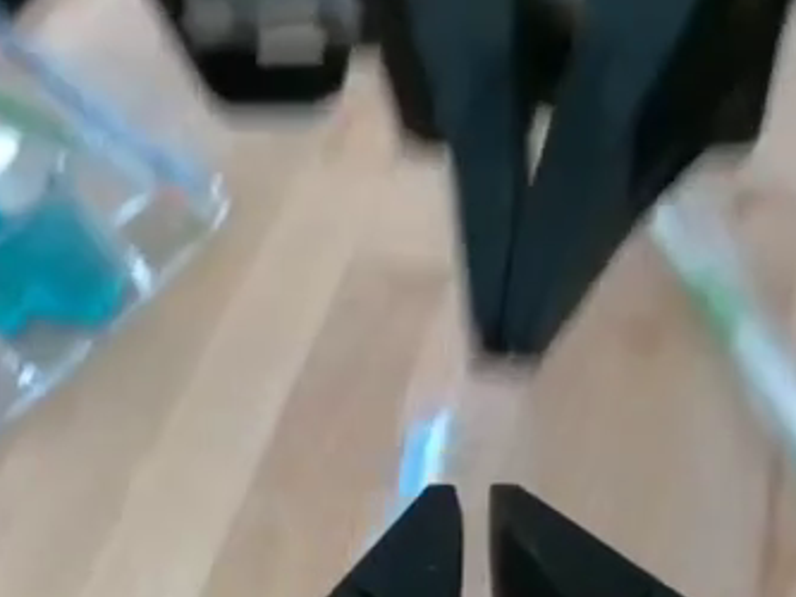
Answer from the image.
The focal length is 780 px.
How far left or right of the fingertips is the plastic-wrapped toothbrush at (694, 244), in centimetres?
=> right by 11.7 centimetres
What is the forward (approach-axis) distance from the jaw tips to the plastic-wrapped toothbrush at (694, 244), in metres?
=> ~0.233 metres
